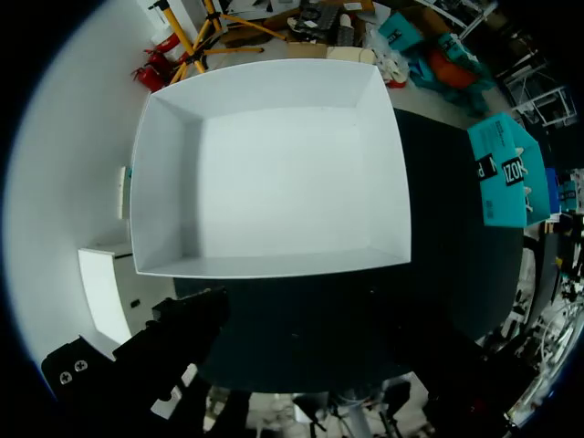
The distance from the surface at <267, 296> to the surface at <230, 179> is 231 millimeters.
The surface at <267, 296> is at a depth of 345 millimeters.
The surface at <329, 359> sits 351 millimeters from the camera.
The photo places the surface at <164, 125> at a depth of 252 millimeters.
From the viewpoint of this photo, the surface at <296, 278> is 345 millimeters away.
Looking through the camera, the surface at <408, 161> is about 348 millimeters away.
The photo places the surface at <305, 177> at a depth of 341 millimeters.
